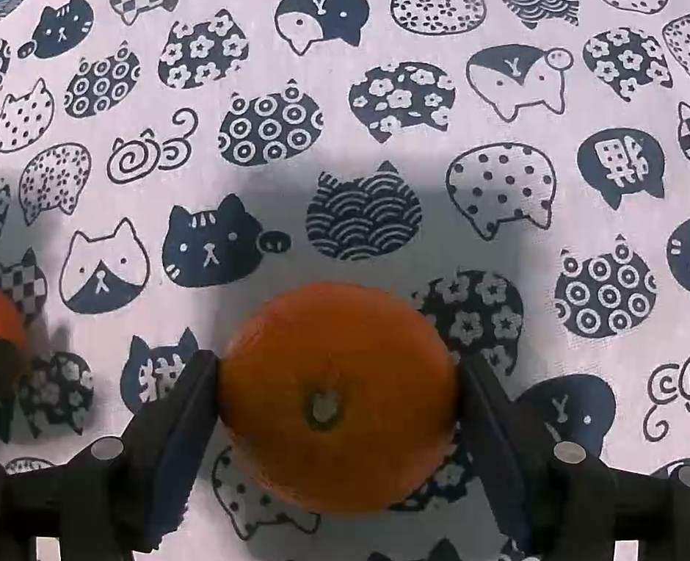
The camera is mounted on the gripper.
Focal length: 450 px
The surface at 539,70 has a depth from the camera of 16 cm.
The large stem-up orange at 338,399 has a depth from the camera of 9 cm.
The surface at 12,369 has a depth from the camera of 12 cm.
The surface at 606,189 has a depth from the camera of 15 cm.
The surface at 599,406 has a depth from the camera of 13 cm.
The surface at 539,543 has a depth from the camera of 6 cm.
